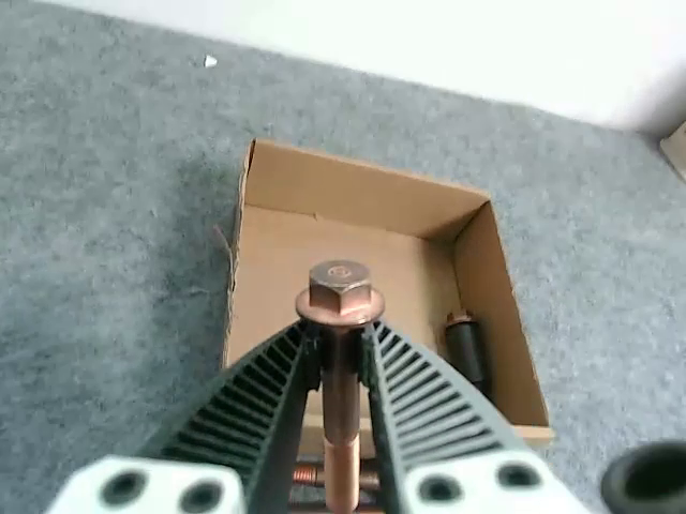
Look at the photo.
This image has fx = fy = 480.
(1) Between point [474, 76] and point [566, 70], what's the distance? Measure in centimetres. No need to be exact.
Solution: About 9cm.
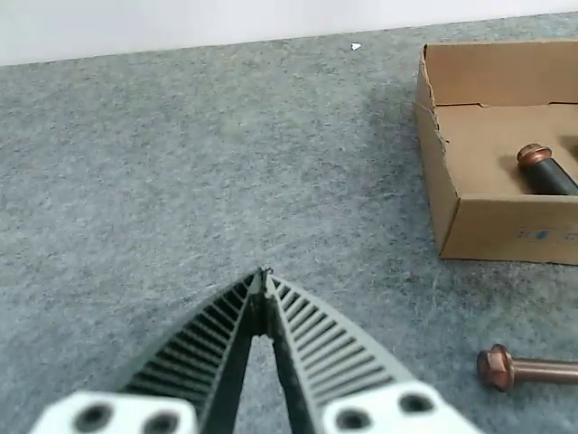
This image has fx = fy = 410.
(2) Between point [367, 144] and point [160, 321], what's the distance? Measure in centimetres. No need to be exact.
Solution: About 19cm.
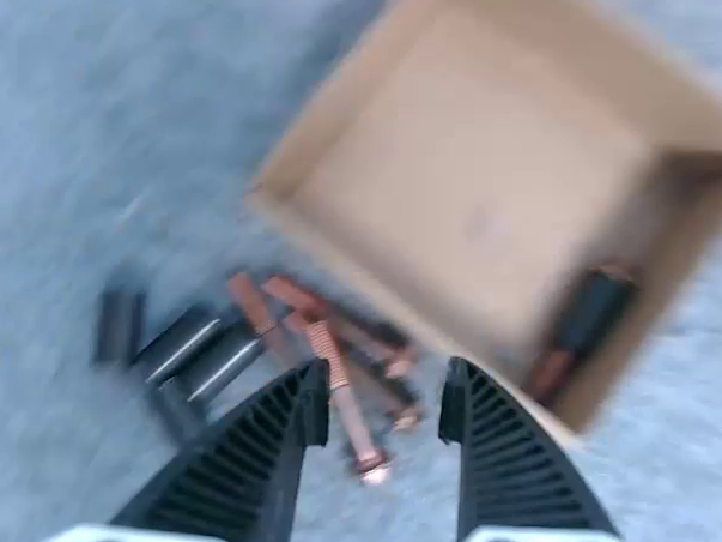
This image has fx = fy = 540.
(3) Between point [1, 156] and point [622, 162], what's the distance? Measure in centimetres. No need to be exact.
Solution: About 29cm.
